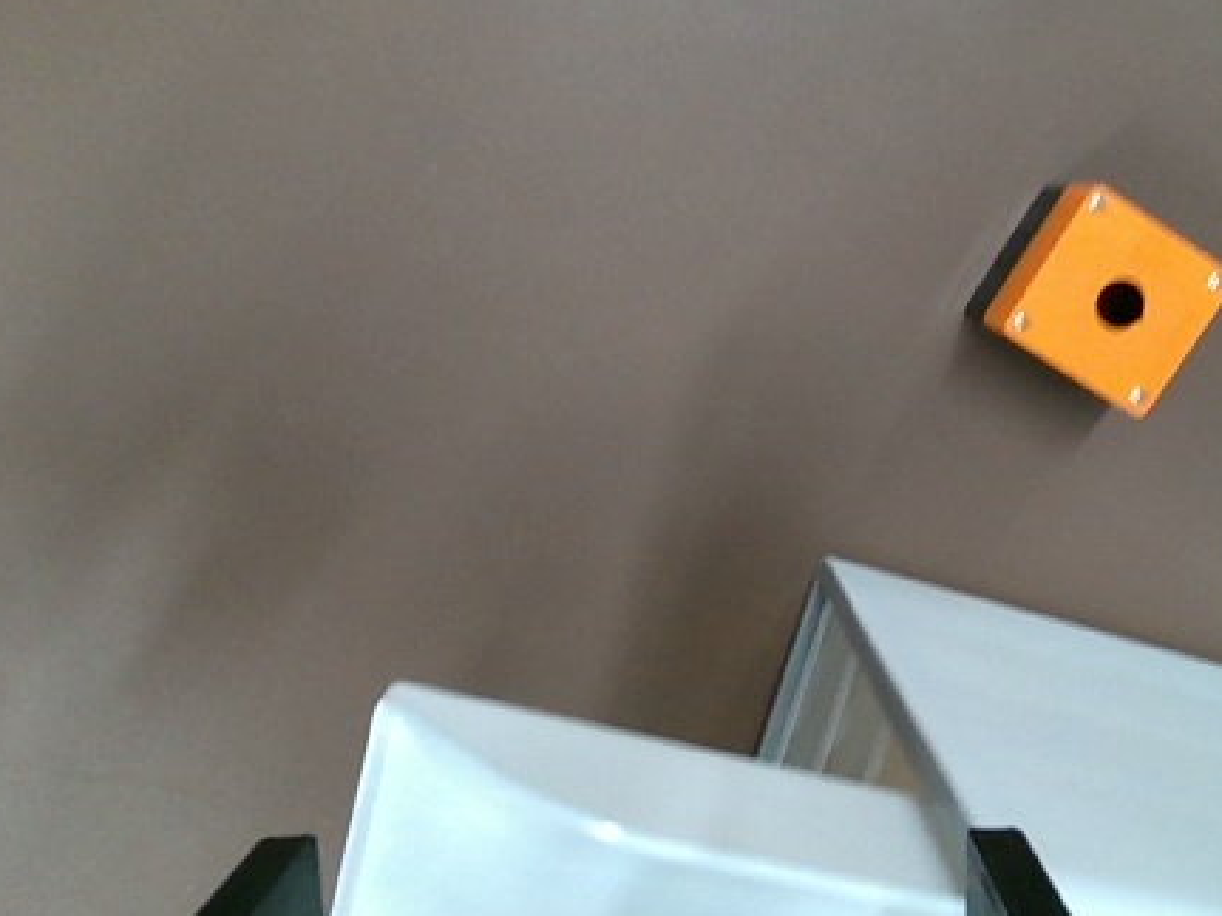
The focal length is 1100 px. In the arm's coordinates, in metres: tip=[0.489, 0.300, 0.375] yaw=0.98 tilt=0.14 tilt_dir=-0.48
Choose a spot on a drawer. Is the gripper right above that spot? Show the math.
Drawer: pixel (653, 855)
Where the gripper would land: (671, 379)
Error right in the picture ≈ -0.004 m
Error up in the picture ≈ -0.074 m
Picture right, in the arm's axes = (cos(yaw), sin(yaw)) = (cos(0.98), sin(0.98)) = (0.557, 0.830)
Picture up, in the arm's axes = (-sin(yaw), cos(yaw)) = (-0.830, 0.557)
Move = error right × picture right + error up × picture up = -0.004 × (0.557, 0.830) + (-0.074) × (-0.830, 0.557) = (0.059, -0.045) m
Target = tip + move = (0.489, 0.300) + (0.059, -0.045) = (0.548, 0.255) m
Length of the move = √(0.059² + (-0.045)²) = 0.074 m
Lined up (within 0.02 m)? 0.074 ≥ 0.02, so no
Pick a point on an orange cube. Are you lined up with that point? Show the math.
Orange cube: pixel (1112, 296)
Where the gripper would land: (671, 379)
Error right in the picture ≈ 0.193 m
Error up in the picture ≈ 0.041 m
Picture right, in the arm's axes = (cos(yaw), sin(yaw)) = (cos(0.98), sin(0.98)) = (0.557, 0.830)
Picture up, in the arm's axes = (-sin(yaw), cos(yaw)) = (-0.830, 0.557)
Move = error right × picture right + error up × picture up = 0.193 × (0.557, 0.830) + 0.041 × (-0.830, 0.557) = (0.073, 0.183) m
Target = tip + move = (0.489, 0.300) + (0.073, 0.183) = (0.562, 0.483) m
Length of the move = √(0.073² + 0.183²) = 0.197 m
Lined up (within 0.02 m)? 0.197 ≥ 0.02, so no
